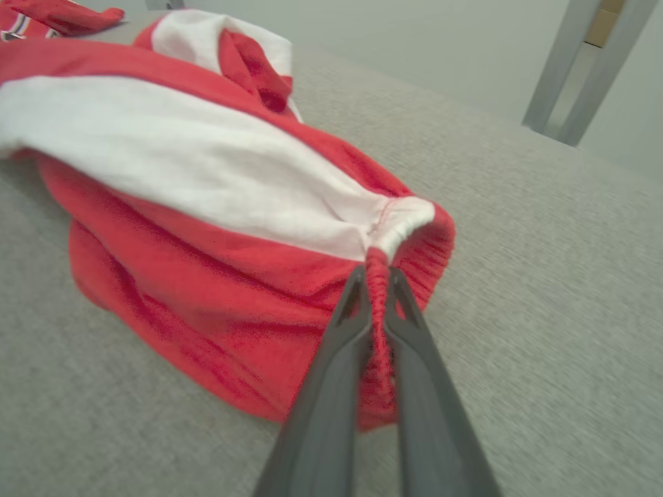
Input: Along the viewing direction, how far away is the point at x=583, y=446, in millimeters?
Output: 107
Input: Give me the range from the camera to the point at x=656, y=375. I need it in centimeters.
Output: 12.2
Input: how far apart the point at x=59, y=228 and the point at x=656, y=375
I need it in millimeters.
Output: 281
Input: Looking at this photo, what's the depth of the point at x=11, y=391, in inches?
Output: 5.2
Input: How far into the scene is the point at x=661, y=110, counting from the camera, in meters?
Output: 0.397
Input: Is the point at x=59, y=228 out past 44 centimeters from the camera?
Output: no
